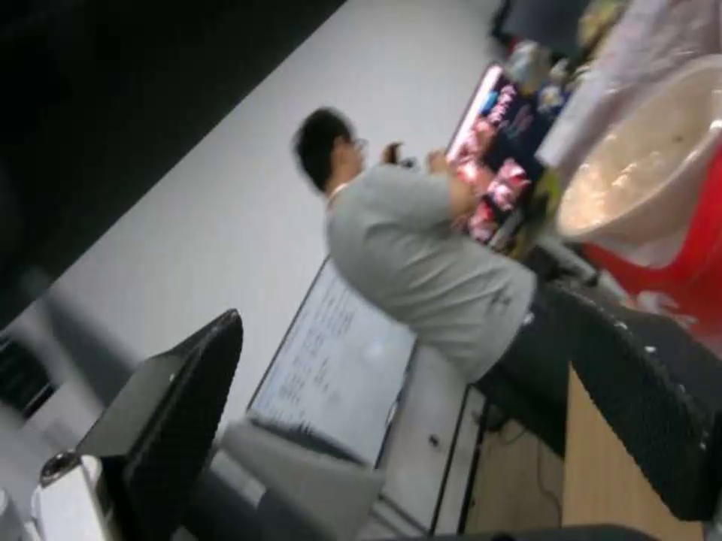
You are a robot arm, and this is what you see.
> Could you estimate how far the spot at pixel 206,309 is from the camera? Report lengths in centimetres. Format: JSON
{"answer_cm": 276.8}
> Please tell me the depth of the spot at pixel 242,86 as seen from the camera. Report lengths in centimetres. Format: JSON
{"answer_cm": 342.6}
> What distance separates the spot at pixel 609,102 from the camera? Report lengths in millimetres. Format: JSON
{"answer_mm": 525}
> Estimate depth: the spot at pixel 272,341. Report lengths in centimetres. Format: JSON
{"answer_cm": 278.7}
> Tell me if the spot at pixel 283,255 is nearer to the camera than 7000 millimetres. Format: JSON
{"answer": true}
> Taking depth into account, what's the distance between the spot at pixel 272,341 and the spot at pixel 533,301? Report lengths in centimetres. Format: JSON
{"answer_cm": 210.9}
